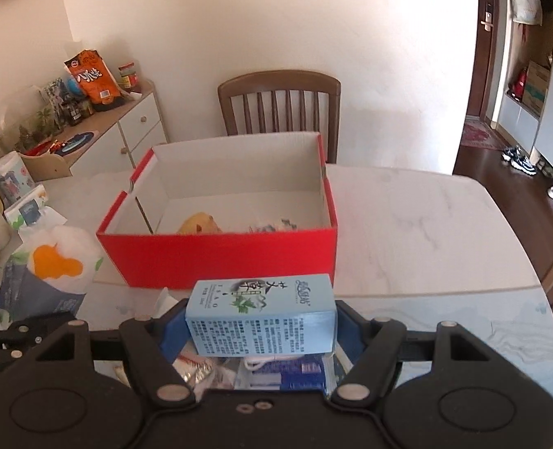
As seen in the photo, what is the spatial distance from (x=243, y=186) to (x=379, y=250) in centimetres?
24.9

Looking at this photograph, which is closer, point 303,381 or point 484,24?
point 303,381

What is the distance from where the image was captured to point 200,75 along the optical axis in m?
1.064

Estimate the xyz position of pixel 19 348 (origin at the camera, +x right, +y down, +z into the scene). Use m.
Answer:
(-0.149, 0.071, 0.119)

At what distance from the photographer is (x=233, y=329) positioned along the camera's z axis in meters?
0.121

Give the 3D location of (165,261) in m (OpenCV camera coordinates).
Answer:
(-0.131, 0.043, 0.341)

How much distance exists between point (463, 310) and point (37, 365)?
409 millimetres

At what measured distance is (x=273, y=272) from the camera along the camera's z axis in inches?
13.66

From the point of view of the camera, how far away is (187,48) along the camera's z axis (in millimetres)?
986

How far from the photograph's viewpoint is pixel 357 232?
0.439 m

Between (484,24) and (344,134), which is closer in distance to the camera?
(344,134)

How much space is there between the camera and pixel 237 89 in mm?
1044

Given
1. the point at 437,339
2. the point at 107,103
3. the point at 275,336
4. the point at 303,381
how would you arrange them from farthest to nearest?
the point at 107,103 → the point at 303,381 → the point at 275,336 → the point at 437,339

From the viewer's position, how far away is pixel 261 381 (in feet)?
0.883

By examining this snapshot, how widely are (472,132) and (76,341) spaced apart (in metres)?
2.939

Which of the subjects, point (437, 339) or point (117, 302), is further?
point (117, 302)

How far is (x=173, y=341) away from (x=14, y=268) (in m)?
0.149

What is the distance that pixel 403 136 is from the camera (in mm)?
1161

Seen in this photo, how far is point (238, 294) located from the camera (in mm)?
131

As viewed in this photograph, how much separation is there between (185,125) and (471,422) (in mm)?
1342

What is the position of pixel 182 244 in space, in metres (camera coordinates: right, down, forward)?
(-0.101, 0.021, 0.316)

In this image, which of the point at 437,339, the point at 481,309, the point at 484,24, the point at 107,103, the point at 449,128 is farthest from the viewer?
the point at 484,24

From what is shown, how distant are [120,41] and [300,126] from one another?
2.722 feet
